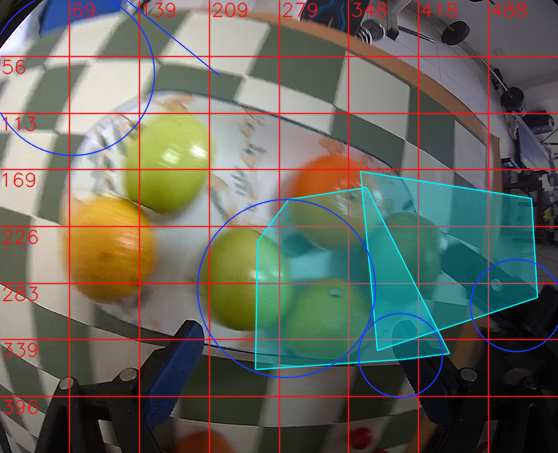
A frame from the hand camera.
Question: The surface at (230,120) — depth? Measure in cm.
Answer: ~16.9 centimetres

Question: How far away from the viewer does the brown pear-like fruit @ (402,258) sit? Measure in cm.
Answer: ~15.1 centimetres

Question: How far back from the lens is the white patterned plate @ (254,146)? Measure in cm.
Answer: ~18.1 centimetres

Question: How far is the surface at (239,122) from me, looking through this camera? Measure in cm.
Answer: ~17.0 centimetres

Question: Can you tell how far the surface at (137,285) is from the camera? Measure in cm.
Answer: ~12.9 centimetres

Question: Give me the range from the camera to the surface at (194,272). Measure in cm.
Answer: ~17.3 centimetres

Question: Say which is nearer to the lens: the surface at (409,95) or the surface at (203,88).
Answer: the surface at (203,88)

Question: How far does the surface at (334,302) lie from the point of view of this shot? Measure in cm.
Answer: ~15.3 centimetres

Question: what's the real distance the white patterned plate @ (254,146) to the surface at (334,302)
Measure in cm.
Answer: ~12.5 centimetres

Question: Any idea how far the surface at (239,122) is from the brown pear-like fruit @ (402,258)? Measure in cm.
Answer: ~14.9 centimetres

